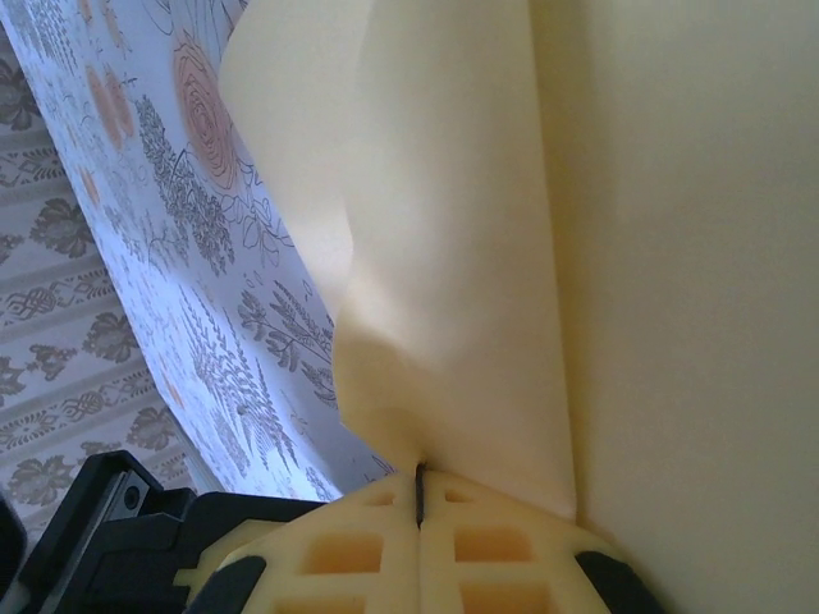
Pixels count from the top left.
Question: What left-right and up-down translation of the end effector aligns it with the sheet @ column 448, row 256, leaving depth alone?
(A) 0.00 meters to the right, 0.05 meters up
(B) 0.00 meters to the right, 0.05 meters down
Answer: (A)

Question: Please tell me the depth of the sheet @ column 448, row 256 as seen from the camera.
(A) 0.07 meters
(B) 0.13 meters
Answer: (A)

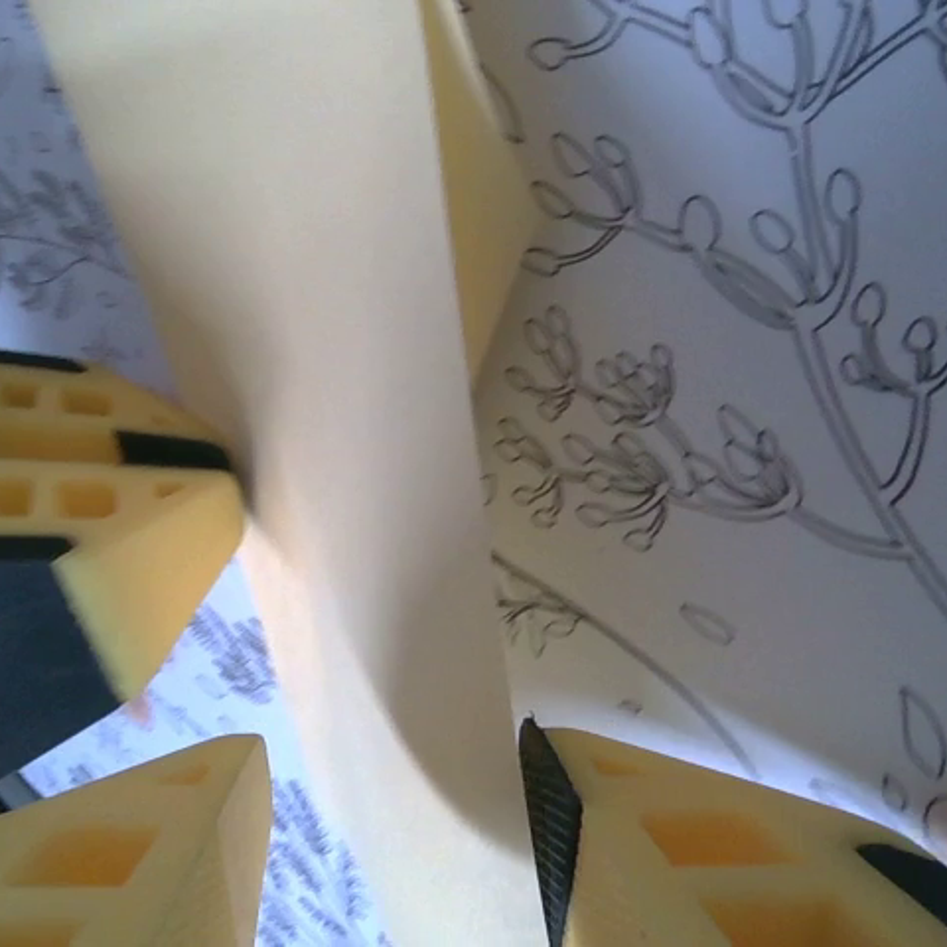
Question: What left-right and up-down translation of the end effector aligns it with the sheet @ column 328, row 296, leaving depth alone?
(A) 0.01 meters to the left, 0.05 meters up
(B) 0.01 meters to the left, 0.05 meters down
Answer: (A)

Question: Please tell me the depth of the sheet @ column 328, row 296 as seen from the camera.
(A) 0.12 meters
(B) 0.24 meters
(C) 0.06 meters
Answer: (A)

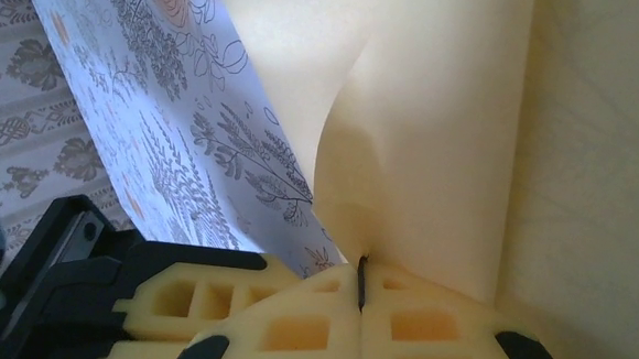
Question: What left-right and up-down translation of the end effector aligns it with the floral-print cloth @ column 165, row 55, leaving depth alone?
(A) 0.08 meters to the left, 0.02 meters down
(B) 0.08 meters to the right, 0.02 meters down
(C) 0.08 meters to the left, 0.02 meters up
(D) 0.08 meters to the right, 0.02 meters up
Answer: (C)

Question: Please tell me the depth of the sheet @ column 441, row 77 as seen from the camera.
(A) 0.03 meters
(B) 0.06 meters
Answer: (B)

